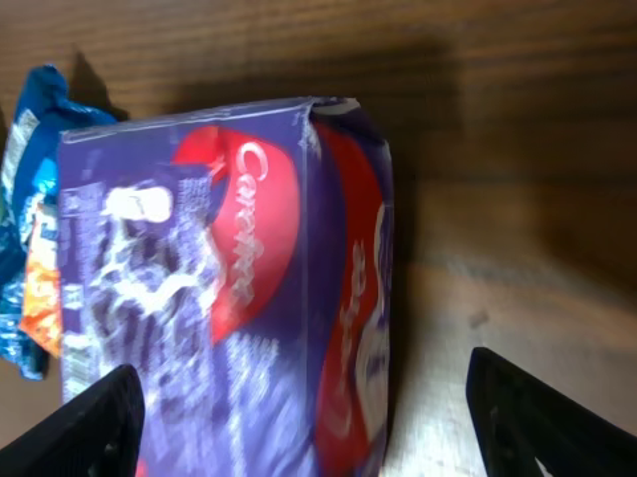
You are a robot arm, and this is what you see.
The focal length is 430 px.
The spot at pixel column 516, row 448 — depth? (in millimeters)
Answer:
84 mm.
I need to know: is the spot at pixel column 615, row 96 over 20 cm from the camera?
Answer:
No.
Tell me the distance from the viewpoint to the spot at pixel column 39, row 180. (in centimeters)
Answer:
20.0 cm.
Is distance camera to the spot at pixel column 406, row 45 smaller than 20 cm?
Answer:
Yes.
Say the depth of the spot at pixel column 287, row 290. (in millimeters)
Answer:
105 mm.
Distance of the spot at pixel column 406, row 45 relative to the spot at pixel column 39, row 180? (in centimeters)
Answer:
17.8 cm.
